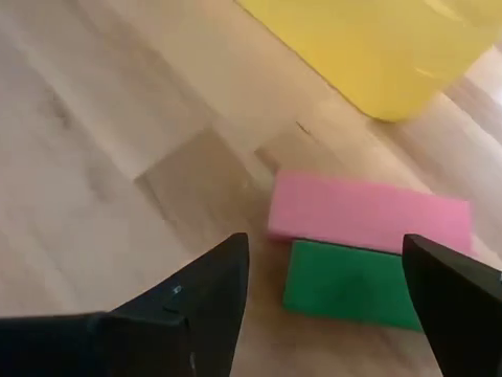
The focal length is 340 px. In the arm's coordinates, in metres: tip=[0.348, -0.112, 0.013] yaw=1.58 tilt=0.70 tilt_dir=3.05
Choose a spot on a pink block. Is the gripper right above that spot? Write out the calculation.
Pink block: at (345, 213)
Where the gripper would land: (332, 249)
Offset right in the picture ≈ 0.005 m
Offset up in the picture ≈ 0.013 m
Picture right, in the arm's axes = (cos(yaw), sin(yaw)) = (cos(1.58), sin(1.58)) = (-0.009, 1.000)
Picture up, in the arm's axes = (-sin(yaw), cos(yaw)) = (-1.000, -0.009)
Move = offset right × picture right + offset up × picture up = 0.005 × (-0.009, 1.000) + 0.013 × (-1.000, -0.009) = (-0.013, 0.005) m
New position = tip + move = (0.348, -0.112) + (-0.013, 0.005) = (0.335, -0.107) m
Length of the move = √((-0.013)² + 0.005²) = 0.014 m
Lined up (within 0.02 m)? 0.014 < 0.02, so yes
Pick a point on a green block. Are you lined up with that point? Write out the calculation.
Green block: at (345, 281)
Where the gripper would land: (332, 249)
Offset right in the picture ≈ 0.004 m
Offset up in the picture ≈ -0.010 m
Picture right, in the arm's axes = (cos(yaw), sin(yaw)) = (cos(1.58), sin(1.58)) = (-0.009, 1.000)
Picture up, in the arm's axes = (-sin(yaw), cos(yaw)) = (-1.000, -0.009)
Move = offset right × picture right + offset up × picture up = 0.004 × (-0.009, 1.000) + (-0.010) × (-1.000, -0.009) = (0.010, 0.004) m
New position = tip + move = (0.348, -0.112) + (0.010, 0.004) = (0.358, -0.108) m
Length of the move = √(0.010² + 0.004²) = 0.011 m
Lined up (within 0.02 m)? 0.011 < 0.02, so yes
